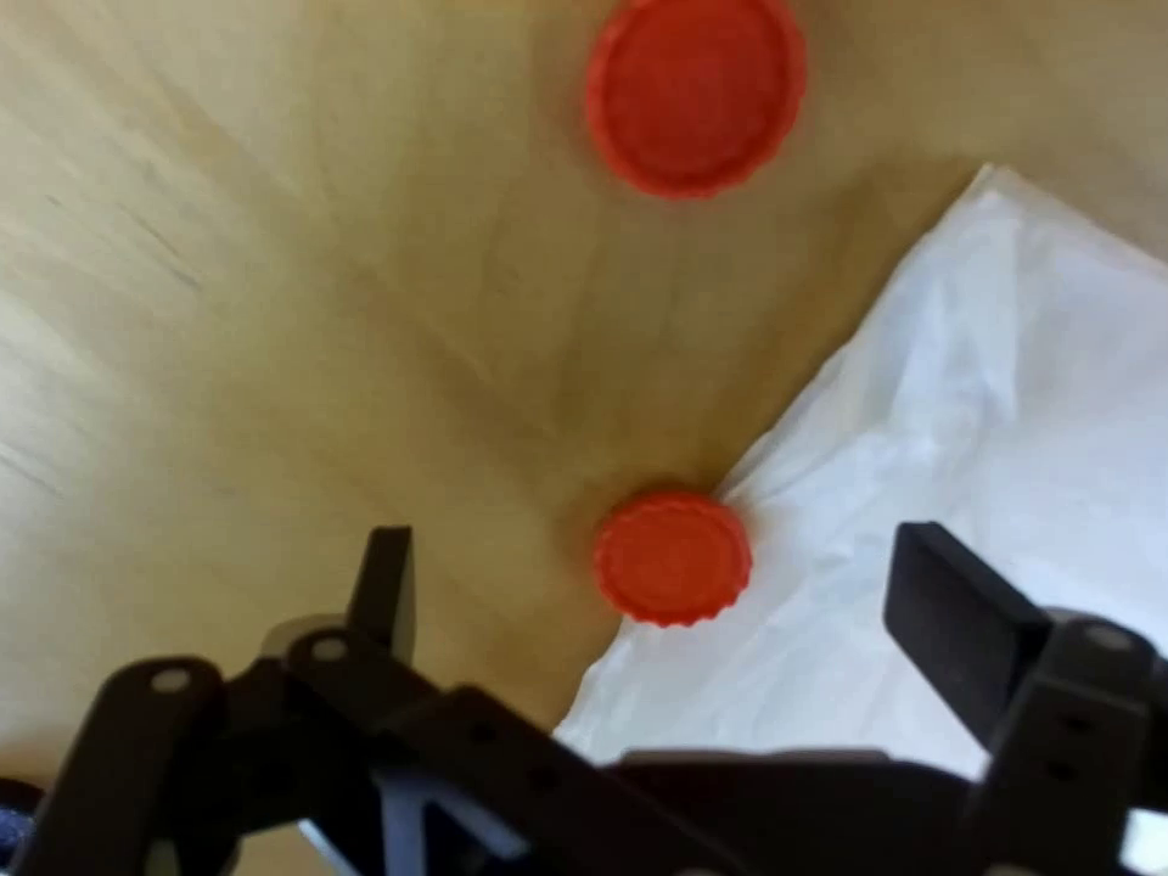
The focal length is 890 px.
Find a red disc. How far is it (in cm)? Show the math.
Position in the image: (674, 556)
Endpoints: (591, 557), (752, 557)
Apparent span = 752 - 591 = 161 px
Real span ~ 3.3 cm
Distance from the camera = focal length * real span / apparent span = 890 * 3.3 / 161 = 18.2 cm
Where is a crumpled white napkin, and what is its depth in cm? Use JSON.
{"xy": [1079, 388], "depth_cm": 17.1}
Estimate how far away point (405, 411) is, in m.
0.168
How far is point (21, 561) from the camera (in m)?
0.183
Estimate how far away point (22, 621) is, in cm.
19.3
